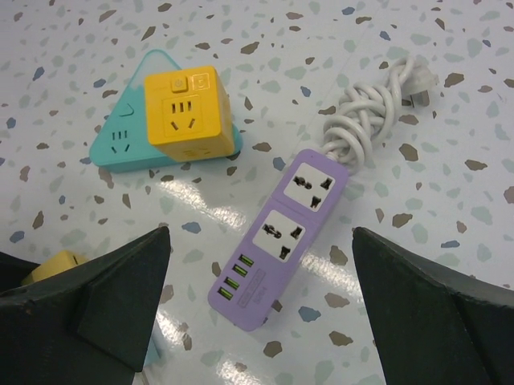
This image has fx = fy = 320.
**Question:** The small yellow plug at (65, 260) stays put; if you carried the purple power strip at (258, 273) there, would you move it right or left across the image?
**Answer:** left

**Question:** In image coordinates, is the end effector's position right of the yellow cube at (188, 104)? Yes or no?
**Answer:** yes

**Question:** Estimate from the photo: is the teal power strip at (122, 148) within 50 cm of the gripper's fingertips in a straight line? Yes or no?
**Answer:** yes

